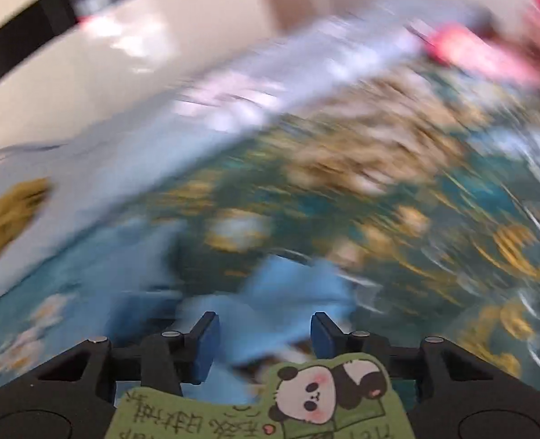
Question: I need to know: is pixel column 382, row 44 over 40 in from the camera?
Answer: No.

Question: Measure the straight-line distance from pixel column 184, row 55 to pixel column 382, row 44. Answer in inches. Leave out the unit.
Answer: 50.9

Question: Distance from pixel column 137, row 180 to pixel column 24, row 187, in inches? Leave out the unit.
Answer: 15.1

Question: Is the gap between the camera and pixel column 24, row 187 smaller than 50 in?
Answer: Yes.

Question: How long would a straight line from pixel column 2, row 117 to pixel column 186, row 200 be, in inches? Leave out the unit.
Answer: 64.1

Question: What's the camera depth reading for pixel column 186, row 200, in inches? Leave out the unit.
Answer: 18.3

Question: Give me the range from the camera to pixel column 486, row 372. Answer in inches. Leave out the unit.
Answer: 2.4

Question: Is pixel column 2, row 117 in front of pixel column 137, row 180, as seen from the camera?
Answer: No.

